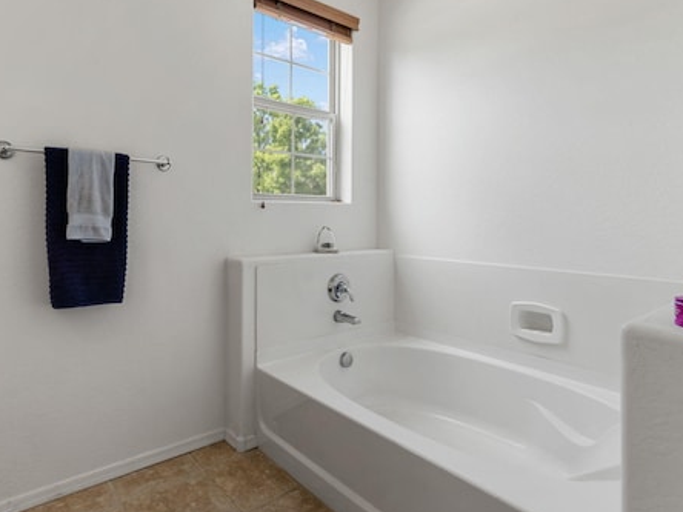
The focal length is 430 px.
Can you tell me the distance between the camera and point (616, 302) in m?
1.90

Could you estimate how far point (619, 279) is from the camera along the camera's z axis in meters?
1.89

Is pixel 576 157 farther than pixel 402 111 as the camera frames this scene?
No

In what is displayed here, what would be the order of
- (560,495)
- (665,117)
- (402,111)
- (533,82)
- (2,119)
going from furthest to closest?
(402,111) > (533,82) > (665,117) > (2,119) > (560,495)

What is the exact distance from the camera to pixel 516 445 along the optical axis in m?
2.03

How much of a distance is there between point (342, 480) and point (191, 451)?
80cm

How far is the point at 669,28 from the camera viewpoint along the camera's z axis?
67.5 inches

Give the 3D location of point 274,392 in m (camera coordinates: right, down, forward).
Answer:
(-0.31, 0.61, 1.94)

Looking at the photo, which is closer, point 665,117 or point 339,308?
point 665,117

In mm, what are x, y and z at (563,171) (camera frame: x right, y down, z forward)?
(986, -386, 2019)

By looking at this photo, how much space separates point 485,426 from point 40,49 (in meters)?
2.50

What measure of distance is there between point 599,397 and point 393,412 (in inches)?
36.0

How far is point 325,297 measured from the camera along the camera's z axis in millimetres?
2311

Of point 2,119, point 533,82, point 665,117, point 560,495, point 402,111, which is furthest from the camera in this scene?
point 402,111

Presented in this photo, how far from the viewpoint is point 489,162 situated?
2247mm

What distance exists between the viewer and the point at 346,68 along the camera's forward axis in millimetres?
2617

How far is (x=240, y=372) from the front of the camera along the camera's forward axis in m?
2.01

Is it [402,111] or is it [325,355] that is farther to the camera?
[402,111]

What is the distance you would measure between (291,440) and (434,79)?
6.65 ft

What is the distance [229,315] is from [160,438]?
621mm

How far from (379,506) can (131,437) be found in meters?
1.09

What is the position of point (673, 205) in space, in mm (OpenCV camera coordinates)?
(1247, -199, 1757)

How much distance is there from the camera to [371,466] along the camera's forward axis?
1.51 m
